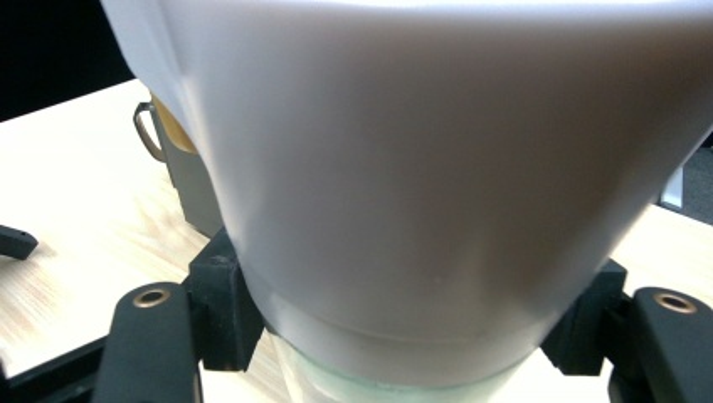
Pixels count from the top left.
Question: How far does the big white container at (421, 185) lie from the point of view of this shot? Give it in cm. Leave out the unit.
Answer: 4.0

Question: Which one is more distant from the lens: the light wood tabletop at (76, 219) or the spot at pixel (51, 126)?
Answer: spot at pixel (51, 126)

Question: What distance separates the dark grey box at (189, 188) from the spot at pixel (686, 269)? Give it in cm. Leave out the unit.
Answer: 46.7

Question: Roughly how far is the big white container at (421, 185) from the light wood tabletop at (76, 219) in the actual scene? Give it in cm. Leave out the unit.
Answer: 39.4

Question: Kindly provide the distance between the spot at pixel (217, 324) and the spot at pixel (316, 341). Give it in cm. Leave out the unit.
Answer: 2.2

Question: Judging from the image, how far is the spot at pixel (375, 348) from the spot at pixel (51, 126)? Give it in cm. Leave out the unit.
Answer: 53.6

